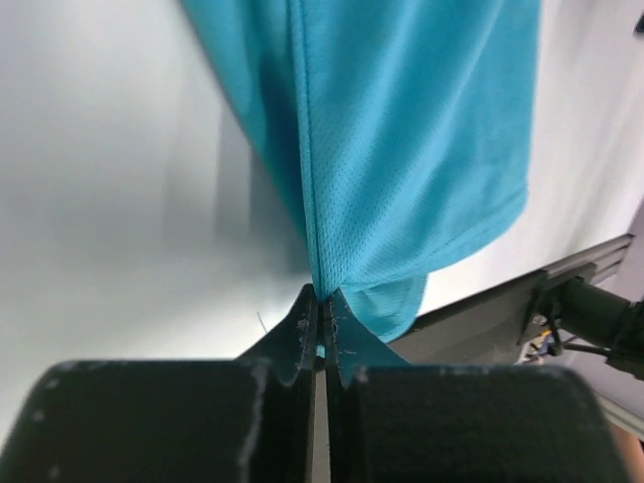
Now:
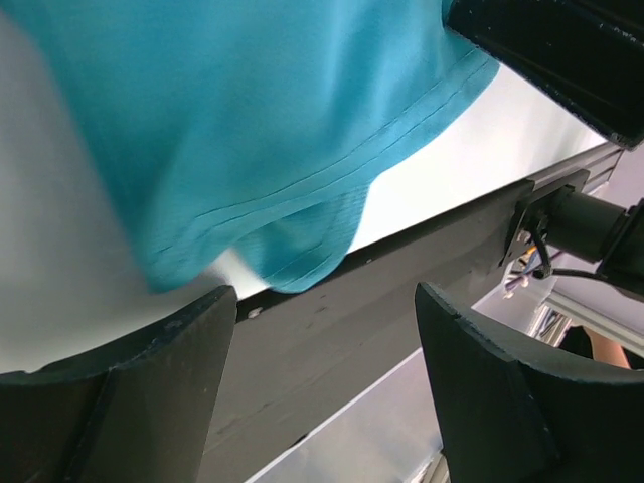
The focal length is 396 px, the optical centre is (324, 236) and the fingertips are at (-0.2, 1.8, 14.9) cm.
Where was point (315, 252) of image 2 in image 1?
[390, 317]
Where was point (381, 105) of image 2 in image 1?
[447, 228]
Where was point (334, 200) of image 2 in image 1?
[404, 281]
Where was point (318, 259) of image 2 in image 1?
[395, 323]
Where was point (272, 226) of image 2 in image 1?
[362, 294]
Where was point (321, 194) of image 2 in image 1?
[399, 276]
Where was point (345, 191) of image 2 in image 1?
[414, 275]
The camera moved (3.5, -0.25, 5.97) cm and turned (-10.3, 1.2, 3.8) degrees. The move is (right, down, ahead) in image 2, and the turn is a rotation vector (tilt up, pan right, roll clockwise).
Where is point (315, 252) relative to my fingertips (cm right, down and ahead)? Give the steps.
Match in image 1: (390, 317)
Lens distortion: small
Corrected for the turn = (390, 317) rotated by (10.3, -1.2, -3.8) degrees = (383, 240)
Shift in x = 383 - 315 = 68 px
Pixels from centre = 383 - 324 = 59 px
Depth = (focal length * move right - pixels from centre * move ahead) / shift = (396 * 3.5 - 59 * 5.97) / 68 = (1386 - 352.23) / 68 = 1033.77 / 68 = 15.2 cm
Right of the camera = (x - centre x) * depth / focal length = (315 - 324) * 15.2 / 396 = -0.3 cm
Down from the camera = (y - centre y) * depth / focal length = (252 - 236) * 15.2 / 396 = 0.6 cm
From the fingertips = (right, down, depth) - fingertips = (-0.3, 0.6, 15.2) - (-0.2, 1.8, 14.9) = (-0.1, -1.2, 0.3) cm
Between the fingers? maybe
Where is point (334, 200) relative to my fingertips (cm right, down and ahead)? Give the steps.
Match in image 1: (404, 281)
Lens distortion: small
Corrected for the turn = (404, 281) rotated by (10.3, -1.2, -3.8) degrees = (396, 205)
Shift in x = 396 - 334 = 62 px
Pixels from centre = 396 - 324 = 72 px
Depth = (focal length * move right - pixels from centre * move ahead) / shift = (396 * 3.5 - 72 * 5.97) / 62 = (1386 - 429.84) / 62 = 956.16 / 62 = 15.4 cm
Right of the camera = (x - centre x) * depth / focal length = (334 - 324) * 15.4 / 396 = 0.4 cm
Down from the camera = (y - centre y) * depth / focal length = (200 - 236) * 15.4 / 396 = -1.4 cm
From the fingertips = (right, down, depth) - fingertips = (0.4, -1.4, 15.4) - (-0.2, 1.8, 14.9) = (0.6, -3.2, 0.5) cm
Between the fingers? no
